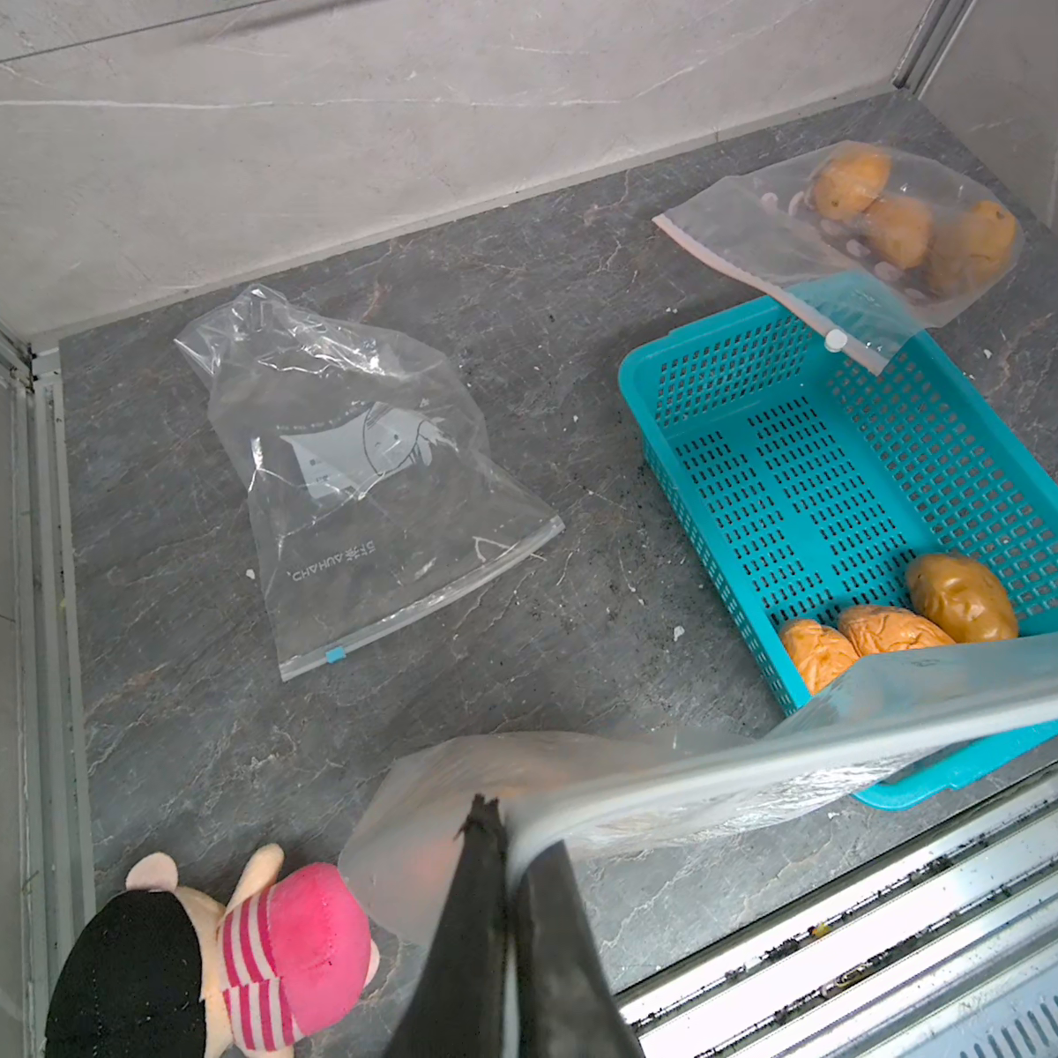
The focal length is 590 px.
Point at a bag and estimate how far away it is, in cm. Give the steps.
Pixel: (389, 516)
Opposite edges: (261, 285), (428, 613)
Size in the image = √((428 − 261)² + (613 − 285)²) = 368 px
Physical size ≈ 32.2 cm
Distance from the camera = focal length × physical size / size in the image = 590 × 32.2 / 368 = 51.6 cm
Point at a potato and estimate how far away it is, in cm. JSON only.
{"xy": [959, 597], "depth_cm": 45.9}
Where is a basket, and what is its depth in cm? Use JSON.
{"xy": [830, 472], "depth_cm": 56.2}
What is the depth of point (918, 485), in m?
0.530
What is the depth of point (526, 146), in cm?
69.9
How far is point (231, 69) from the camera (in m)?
0.531
